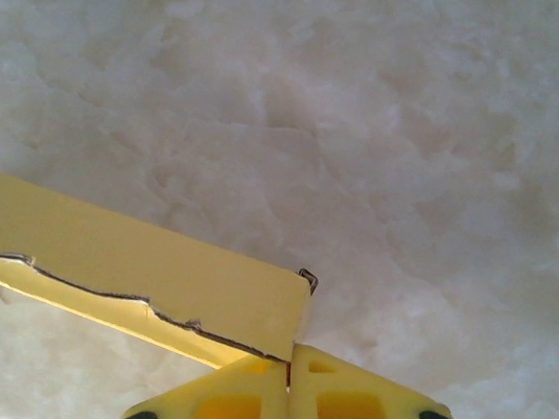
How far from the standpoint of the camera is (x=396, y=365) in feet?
0.733

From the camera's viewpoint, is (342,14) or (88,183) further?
(342,14)

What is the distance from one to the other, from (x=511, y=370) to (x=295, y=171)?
0.165 m

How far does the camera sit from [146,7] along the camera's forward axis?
0.924 feet

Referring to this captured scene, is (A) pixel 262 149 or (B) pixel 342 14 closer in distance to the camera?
(A) pixel 262 149

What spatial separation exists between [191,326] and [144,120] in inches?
8.14

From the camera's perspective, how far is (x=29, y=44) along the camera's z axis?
0.276 metres

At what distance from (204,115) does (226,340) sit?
0.202 m

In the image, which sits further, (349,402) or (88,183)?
(88,183)

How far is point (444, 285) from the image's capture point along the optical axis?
23.4 centimetres

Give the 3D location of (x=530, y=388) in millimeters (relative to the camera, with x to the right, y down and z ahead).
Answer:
(137, 97, 220)

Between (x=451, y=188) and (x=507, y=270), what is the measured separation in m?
0.057

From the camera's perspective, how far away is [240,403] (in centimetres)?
7.1

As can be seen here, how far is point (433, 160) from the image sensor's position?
9.94 inches

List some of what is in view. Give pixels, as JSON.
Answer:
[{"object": "box", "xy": [125, 256]}]

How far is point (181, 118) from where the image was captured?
10.28 inches

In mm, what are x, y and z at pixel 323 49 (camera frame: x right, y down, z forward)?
(29, -106, 272)

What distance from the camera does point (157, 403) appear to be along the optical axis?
0.067 m
